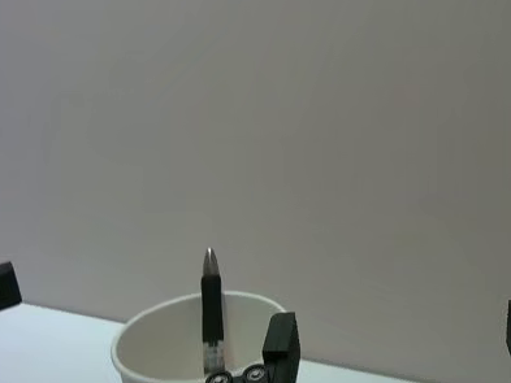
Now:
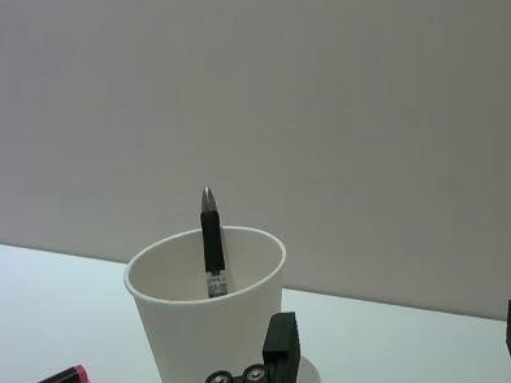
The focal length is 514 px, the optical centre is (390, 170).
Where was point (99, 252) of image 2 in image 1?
[92, 310]
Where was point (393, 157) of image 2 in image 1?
[406, 221]
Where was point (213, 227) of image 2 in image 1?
[214, 293]
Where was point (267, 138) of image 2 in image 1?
[274, 196]
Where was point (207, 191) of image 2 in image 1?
[210, 252]
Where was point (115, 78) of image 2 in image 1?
[122, 130]
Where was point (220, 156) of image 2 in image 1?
[225, 213]
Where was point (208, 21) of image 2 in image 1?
[221, 75]
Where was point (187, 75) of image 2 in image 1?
[196, 130]
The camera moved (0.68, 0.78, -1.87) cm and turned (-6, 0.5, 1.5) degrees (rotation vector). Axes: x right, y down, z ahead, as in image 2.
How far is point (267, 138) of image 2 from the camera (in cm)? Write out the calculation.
In image 1: (274, 196)
Lens distortion: small
Corrected for the turn = (274, 196) rotated by (6, -0.5, -1.5) degrees = (269, 145)
Parallax in y = 145 - 138 = 7 px, too small to triangulate
Depth ≈ 43.8 cm
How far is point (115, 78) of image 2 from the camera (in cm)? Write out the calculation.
In image 1: (122, 130)
Lens distortion: small
Corrected for the turn = (122, 130) rotated by (6, -0.5, -1.5) degrees = (111, 82)
Parallax in x = 111 - 115 = -4 px, too small to triangulate
Depth ≈ 45.2 cm
